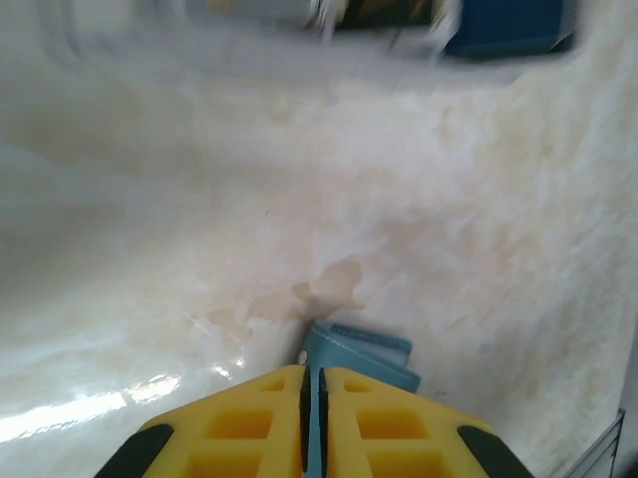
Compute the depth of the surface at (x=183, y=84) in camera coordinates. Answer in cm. Looks like 12.1 cm.
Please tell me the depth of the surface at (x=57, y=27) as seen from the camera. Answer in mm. Looks like 100 mm.
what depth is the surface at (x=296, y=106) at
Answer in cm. It's 14.8 cm away.
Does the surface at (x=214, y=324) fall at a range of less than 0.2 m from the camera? yes
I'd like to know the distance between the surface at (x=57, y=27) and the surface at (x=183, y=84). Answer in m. Best guess: 0.034 m.
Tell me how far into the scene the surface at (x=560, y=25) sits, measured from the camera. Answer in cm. The camera is 9.6 cm from the surface at (x=560, y=25).
